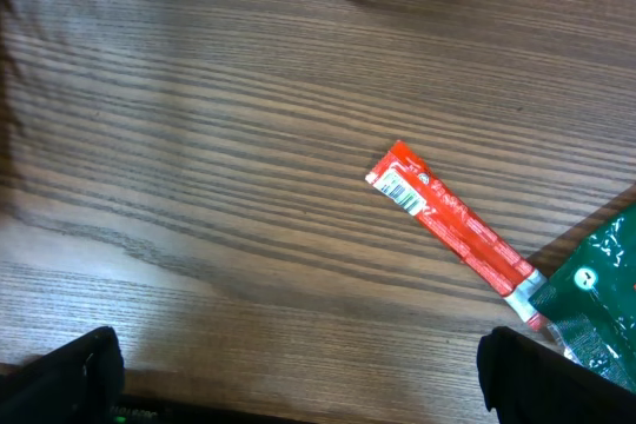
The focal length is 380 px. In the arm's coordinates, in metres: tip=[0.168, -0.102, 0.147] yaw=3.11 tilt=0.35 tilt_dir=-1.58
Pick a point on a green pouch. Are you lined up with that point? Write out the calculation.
Green pouch: at (608, 299)
Going straight down, the gripper lands at: (307, 239)
Gap right in the image ≈ 0.196 m
Gap up in the image ≈ -0.036 m
Image right, in the arm's axes = (cos(yaw), sin(yaw)) = (cos(3.11), sin(3.11)) = (-1.000, 0.032)
Image up, in the arm's axes = (-sin(yaw), cos(yaw)) = (-0.032, -1.000)
Move = gap right × image right + gap up × image up = 0.196 × (-1.000, 0.032) + (-0.036) × (-0.032, -1.000) = (-0.195, 0.042) m
Goal = tip + move = (0.168, -0.102) + (-0.195, 0.042) = (-0.027, -0.060) m
Distance to move = √((-0.195)² + 0.042²) = 0.199 m
Lined up (within 0.02 m)? 0.199 ≥ 0.02, so no
